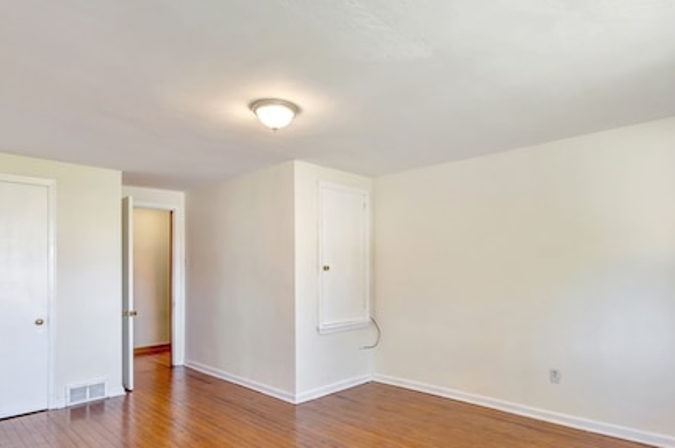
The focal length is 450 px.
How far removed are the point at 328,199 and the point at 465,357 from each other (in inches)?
85.9

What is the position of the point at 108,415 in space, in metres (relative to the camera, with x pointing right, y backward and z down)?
(-2.06, -4.23, 1.74)

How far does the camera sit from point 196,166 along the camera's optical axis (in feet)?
15.9

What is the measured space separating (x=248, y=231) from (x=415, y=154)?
2141 mm

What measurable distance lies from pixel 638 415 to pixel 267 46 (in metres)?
3.66

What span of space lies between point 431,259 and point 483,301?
74 cm

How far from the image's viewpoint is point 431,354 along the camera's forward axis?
4.72 metres

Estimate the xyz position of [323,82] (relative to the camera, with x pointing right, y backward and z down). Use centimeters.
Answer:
(-7, -261, -81)

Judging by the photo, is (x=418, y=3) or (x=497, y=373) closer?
(x=418, y=3)

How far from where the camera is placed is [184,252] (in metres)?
6.36

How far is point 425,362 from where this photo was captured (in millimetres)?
4777

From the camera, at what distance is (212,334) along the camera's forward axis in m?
5.77

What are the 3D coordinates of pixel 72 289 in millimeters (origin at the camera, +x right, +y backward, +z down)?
(-2611, -4682, 650)

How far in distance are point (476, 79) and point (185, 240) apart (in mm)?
4902

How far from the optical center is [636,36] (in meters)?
2.02

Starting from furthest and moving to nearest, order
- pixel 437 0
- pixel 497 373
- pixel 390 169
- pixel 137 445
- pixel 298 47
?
pixel 390 169
pixel 497 373
pixel 137 445
pixel 298 47
pixel 437 0

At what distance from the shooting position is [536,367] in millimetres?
3859

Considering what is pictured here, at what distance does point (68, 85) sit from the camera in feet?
8.87

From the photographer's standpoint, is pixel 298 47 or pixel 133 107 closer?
pixel 298 47

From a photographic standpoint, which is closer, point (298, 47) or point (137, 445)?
point (298, 47)

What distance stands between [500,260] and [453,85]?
2.11m

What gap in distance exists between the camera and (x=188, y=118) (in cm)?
327

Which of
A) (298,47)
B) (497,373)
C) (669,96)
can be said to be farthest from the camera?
(497,373)
